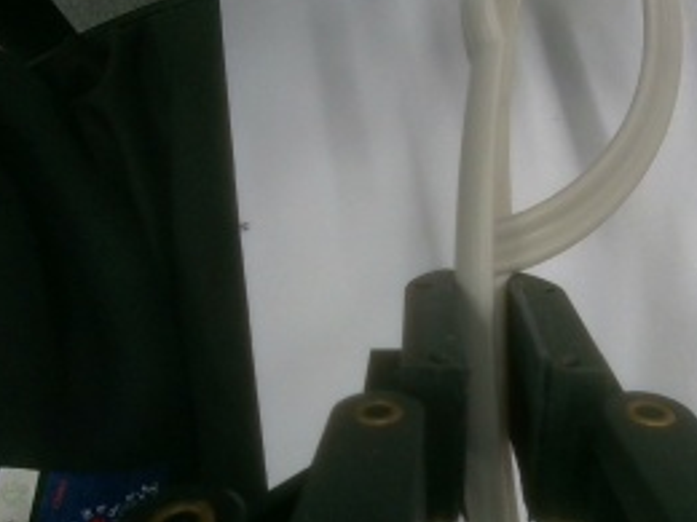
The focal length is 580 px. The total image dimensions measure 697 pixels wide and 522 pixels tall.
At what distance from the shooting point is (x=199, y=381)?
0.250 m

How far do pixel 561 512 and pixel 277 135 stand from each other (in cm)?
16.2

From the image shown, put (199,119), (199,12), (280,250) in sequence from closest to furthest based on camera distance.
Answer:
1. (280,250)
2. (199,119)
3. (199,12)

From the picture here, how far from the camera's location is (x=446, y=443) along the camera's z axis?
70 millimetres

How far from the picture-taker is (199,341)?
0.831 feet

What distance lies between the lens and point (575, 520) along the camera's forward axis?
7.3 cm

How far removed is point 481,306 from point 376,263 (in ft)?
0.313

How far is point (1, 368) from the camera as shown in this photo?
23.3 centimetres

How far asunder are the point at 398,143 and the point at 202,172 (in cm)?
11.8

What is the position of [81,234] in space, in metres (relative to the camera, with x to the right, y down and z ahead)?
(-0.111, -0.011, 0.263)

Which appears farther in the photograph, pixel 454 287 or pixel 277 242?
pixel 277 242

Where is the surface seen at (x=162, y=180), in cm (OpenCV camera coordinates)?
(-8.3, -3.6, 27.9)

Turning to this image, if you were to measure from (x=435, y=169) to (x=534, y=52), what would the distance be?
51 millimetres

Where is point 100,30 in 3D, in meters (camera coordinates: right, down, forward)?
(-0.128, -0.120, 0.326)

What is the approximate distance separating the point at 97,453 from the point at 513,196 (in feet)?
0.610

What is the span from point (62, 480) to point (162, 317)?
70mm

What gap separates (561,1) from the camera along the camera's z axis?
0.187 metres

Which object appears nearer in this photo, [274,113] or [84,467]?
[274,113]

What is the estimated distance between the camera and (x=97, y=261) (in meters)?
0.260

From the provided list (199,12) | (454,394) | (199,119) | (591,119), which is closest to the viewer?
(454,394)

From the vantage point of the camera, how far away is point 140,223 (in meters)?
0.270

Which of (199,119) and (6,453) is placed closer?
(6,453)

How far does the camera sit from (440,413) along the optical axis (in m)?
0.070
